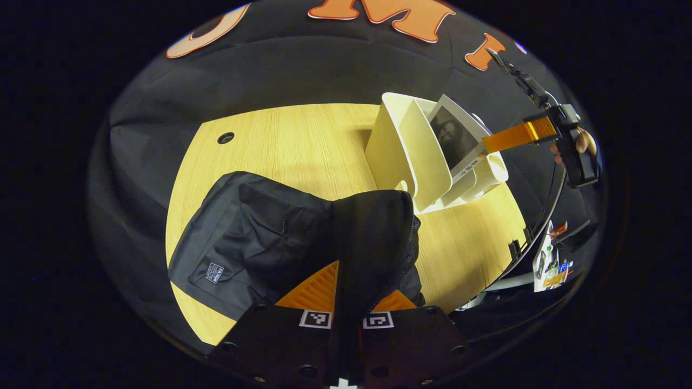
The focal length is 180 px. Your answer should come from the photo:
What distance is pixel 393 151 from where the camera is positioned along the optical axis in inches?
11.91

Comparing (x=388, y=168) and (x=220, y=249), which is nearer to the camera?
(x=220, y=249)

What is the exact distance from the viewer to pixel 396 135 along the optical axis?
28.1cm

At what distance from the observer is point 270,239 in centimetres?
26.8

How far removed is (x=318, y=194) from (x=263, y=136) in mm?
269

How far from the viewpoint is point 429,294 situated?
0.996ft

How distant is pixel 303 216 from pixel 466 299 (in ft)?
1.590

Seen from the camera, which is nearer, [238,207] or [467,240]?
[238,207]

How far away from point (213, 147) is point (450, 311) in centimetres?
83.3

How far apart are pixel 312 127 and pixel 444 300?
64.3 centimetres

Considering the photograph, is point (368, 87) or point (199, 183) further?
point (368, 87)

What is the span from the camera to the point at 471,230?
15.48 inches

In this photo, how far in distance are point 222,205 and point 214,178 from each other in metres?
0.160

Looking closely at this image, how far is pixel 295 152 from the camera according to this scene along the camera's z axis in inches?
16.42

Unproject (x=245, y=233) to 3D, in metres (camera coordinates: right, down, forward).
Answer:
(-0.171, 0.069, 0.258)

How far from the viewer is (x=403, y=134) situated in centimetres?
39.0

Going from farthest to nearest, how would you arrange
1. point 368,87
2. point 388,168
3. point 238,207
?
point 368,87 → point 388,168 → point 238,207

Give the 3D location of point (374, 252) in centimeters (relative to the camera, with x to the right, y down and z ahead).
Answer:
(2.0, 4.1, 10.8)

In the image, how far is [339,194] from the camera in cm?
38.1

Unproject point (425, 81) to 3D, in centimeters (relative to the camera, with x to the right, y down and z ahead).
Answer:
(29.4, -47.9, 43.4)

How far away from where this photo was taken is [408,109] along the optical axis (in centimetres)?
33.9

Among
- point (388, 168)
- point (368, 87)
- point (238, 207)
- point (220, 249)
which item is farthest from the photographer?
point (368, 87)

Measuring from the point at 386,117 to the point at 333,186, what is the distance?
20.5 cm
